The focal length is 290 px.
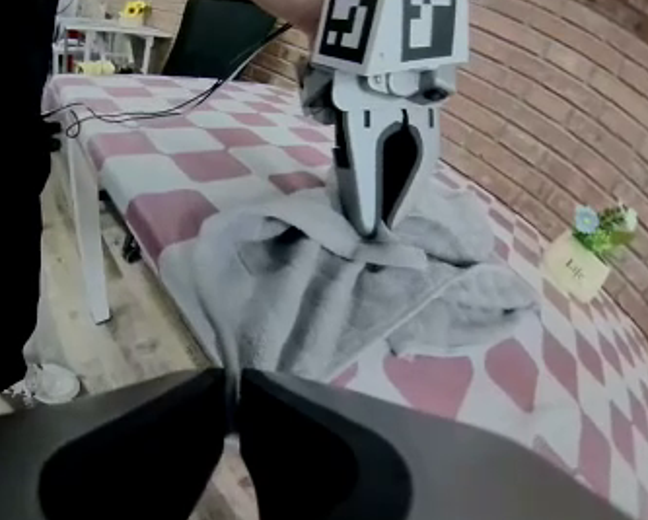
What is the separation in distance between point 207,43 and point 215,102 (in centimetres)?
75.8

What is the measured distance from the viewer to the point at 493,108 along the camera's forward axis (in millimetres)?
693

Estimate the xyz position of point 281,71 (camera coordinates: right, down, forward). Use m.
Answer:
(-0.131, -0.718, 0.986)

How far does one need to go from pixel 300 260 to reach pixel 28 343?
0.988 meters

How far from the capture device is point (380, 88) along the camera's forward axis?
18.8 centimetres

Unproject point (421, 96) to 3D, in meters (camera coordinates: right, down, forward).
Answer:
(0.077, -0.117, 0.203)

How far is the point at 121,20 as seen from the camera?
122.1 cm

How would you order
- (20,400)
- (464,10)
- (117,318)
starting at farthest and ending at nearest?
(117,318), (20,400), (464,10)

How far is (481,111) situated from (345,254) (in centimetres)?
73.1

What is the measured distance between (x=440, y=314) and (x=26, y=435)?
271 millimetres

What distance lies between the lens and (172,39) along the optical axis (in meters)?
1.215

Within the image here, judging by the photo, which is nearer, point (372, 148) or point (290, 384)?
point (290, 384)

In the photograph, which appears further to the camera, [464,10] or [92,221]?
[92,221]

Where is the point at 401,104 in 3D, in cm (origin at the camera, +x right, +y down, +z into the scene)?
(6.4, -11.6, 21.2)

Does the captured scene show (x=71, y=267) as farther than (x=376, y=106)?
Yes

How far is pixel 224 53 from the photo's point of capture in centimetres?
90.2

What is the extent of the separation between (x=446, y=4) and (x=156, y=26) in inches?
80.41

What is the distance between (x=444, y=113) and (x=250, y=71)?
80.2 centimetres

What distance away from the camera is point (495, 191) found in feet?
2.501

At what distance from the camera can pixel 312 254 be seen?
0.703 feet

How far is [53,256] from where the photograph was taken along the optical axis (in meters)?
0.824

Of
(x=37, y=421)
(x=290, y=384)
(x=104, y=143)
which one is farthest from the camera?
(x=104, y=143)

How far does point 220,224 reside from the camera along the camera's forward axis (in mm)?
187
